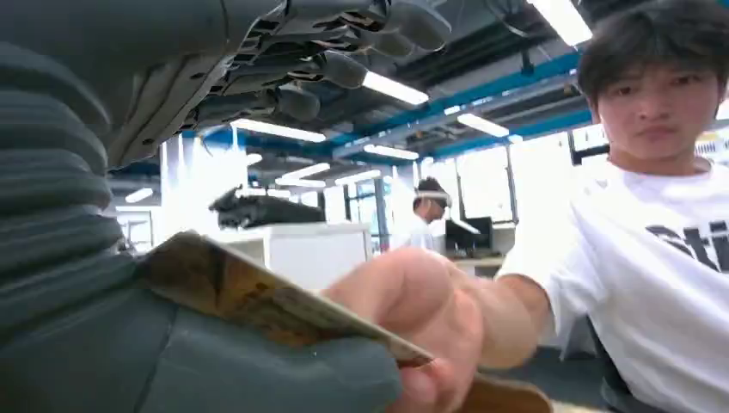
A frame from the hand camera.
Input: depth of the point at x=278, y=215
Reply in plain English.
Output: I'd estimate 62.2 cm.
